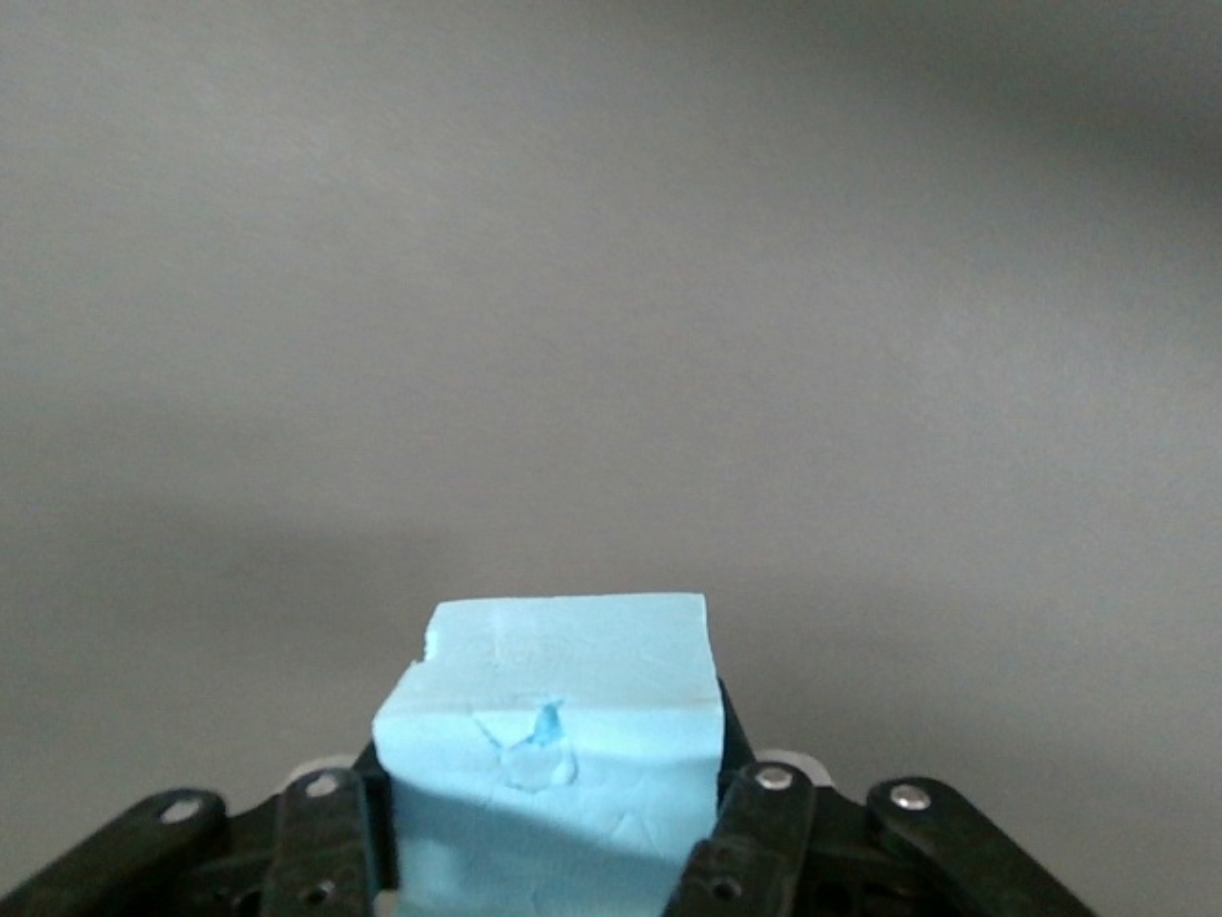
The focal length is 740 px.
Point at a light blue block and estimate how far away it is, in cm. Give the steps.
Position in the image: (548, 744)
Opposite edges: (379, 755), (720, 755)
Apparent size = 720 − 379 = 341 px
True size ≈ 5.7 cm
Depth = focal length × true size / apparent size = 740 × 5.7 / 341 = 12.4 cm
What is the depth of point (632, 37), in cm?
32.1
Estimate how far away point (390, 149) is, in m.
0.324
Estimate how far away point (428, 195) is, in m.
0.327
